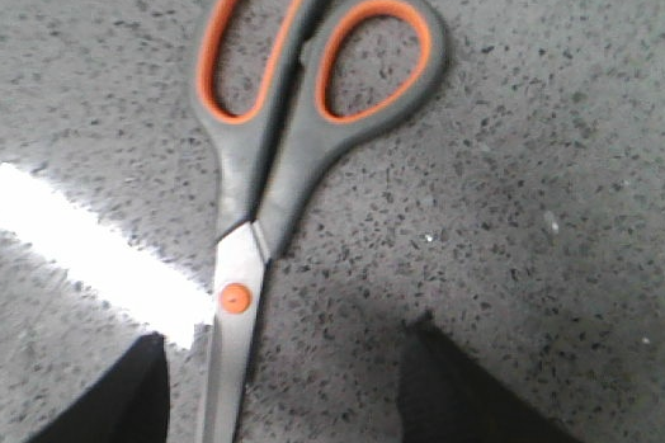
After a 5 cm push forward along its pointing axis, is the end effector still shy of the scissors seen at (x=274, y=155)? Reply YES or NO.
YES
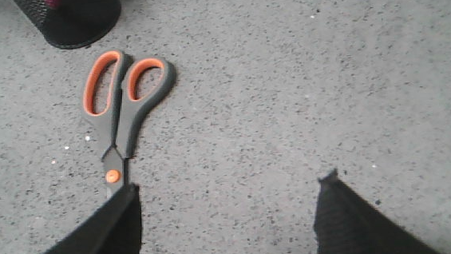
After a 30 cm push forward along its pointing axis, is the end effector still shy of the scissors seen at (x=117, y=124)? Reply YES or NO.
NO
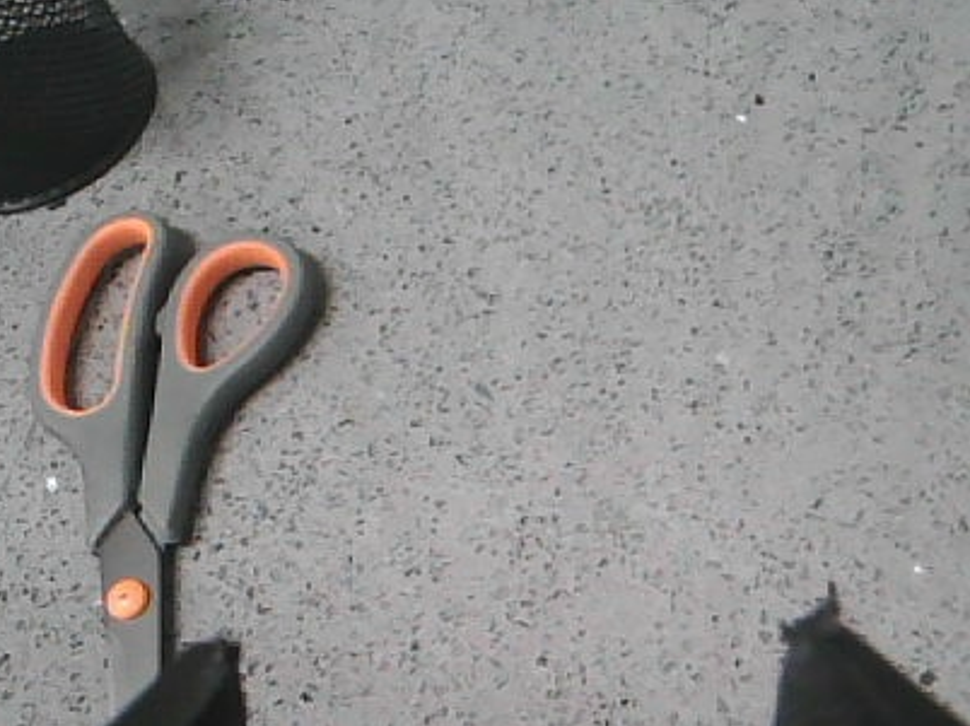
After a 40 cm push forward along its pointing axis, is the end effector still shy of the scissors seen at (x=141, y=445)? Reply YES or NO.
NO
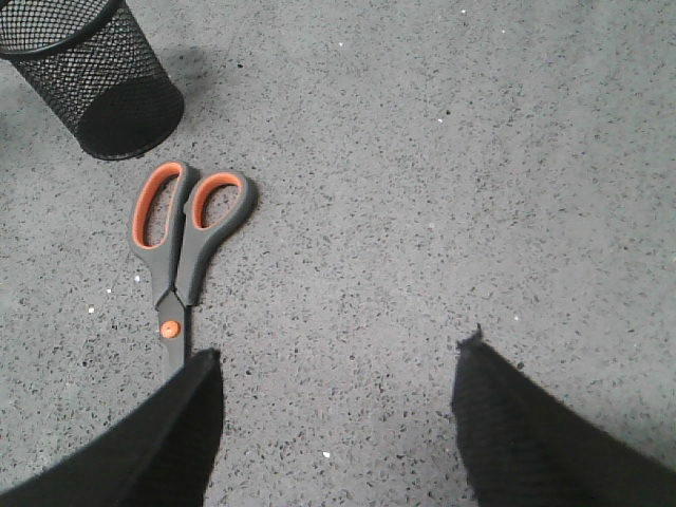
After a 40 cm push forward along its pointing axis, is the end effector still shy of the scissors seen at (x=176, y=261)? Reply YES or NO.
NO
